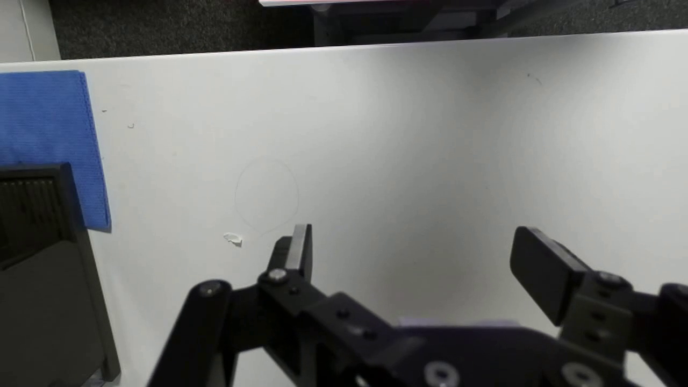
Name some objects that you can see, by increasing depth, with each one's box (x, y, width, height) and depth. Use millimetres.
- black monitor: [0, 164, 120, 223], 431 mm
- blue cloth: [0, 70, 110, 160], 451 mm

